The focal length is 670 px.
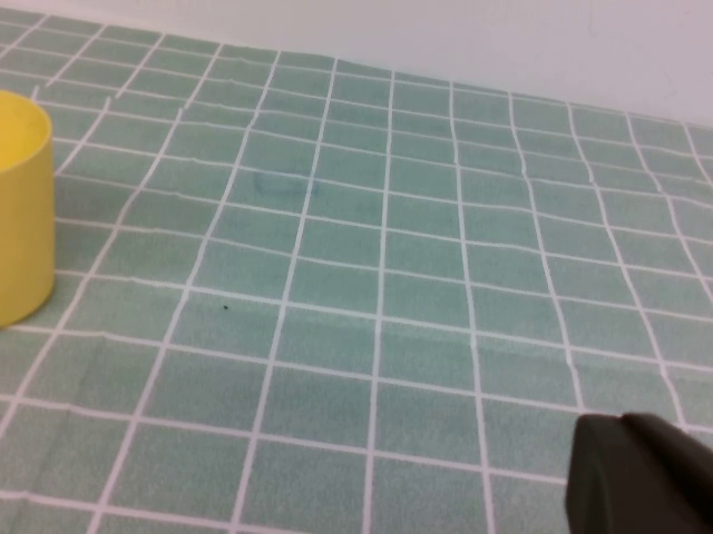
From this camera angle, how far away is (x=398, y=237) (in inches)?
15.65

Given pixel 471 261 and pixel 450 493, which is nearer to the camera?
pixel 450 493

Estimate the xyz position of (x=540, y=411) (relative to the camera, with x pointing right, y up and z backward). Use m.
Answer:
(0.089, -0.063, -0.311)

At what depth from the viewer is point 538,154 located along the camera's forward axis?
500 millimetres

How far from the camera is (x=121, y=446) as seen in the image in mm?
265

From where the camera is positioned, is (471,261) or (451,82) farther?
(451,82)

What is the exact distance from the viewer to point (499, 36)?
544 millimetres

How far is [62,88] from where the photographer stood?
0.475m

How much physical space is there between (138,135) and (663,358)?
341mm

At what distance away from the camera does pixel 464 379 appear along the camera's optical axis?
318 mm

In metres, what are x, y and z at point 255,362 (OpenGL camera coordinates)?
(-0.042, -0.040, -0.308)

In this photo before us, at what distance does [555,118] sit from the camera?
54.6 centimetres

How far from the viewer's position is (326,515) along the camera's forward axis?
0.256 metres

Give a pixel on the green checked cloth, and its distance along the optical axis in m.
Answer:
(368, 279), 0.364 m

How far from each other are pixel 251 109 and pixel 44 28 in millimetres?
196

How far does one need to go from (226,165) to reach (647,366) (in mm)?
271

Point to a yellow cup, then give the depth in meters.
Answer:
(22, 213), 0.269 meters

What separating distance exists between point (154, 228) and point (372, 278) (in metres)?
0.123

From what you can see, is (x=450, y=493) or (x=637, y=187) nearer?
(x=450, y=493)
